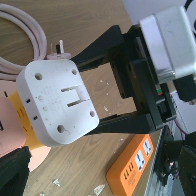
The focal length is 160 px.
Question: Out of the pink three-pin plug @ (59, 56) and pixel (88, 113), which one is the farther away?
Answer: The pink three-pin plug @ (59, 56).

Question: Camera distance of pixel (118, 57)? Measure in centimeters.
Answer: About 18.3 centimeters.

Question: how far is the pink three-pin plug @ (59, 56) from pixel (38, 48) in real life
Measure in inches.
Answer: About 1.4 inches.

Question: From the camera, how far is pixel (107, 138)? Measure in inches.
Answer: About 12.5 inches.

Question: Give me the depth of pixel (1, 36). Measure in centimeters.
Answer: About 21.0 centimeters.

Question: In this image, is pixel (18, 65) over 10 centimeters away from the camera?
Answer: Yes.

